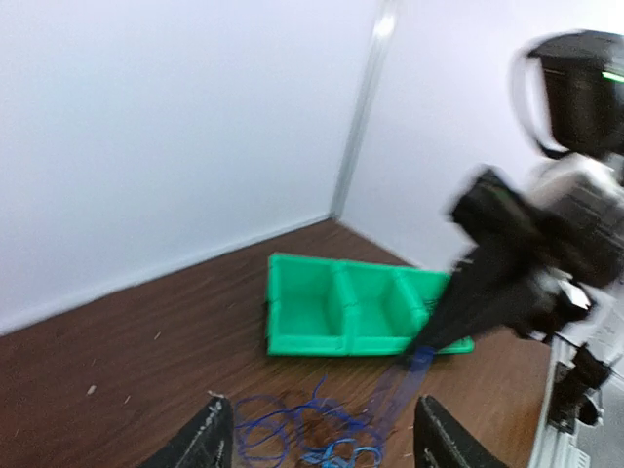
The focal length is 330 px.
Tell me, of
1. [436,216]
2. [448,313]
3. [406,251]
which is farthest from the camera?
[406,251]

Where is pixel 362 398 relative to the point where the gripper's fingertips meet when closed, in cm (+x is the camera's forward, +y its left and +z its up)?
(35.1, -6.1, -17.4)

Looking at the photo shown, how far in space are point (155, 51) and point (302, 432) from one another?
0.584 metres

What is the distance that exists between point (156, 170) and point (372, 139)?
58.6cm

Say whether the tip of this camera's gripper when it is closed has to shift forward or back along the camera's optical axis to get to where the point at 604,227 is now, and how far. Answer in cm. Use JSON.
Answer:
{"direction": "back", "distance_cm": 2.7}

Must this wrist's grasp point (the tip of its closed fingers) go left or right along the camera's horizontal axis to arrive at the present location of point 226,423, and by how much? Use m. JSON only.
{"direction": "left", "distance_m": 0.030}

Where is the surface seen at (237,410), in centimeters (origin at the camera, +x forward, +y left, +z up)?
(38.3, 10.9, -21.9)

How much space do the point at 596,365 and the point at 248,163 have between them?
2.553 ft

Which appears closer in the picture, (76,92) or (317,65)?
(76,92)

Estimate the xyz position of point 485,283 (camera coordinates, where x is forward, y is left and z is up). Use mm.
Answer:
(143, -79, -19)

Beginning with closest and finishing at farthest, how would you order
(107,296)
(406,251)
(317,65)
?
1. (107,296)
2. (317,65)
3. (406,251)

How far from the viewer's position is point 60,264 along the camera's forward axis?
0.425 metres

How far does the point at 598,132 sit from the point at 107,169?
57.7 cm

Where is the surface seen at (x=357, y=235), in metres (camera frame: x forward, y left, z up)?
(0.906, -0.103, 0.023)

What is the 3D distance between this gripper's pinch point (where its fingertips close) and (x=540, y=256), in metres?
0.126

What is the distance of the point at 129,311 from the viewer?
476mm

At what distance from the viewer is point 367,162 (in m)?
0.904

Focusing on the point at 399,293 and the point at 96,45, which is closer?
the point at 96,45

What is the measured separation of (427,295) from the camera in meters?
0.660

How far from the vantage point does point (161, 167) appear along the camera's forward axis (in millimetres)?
510

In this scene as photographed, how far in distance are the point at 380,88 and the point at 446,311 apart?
81.3 centimetres

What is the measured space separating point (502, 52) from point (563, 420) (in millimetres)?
784

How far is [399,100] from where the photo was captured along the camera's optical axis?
31.21 inches

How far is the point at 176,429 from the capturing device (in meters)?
0.335

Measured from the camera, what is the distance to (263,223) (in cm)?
79.2

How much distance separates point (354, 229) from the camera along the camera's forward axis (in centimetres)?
97.7

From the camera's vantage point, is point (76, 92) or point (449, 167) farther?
point (449, 167)
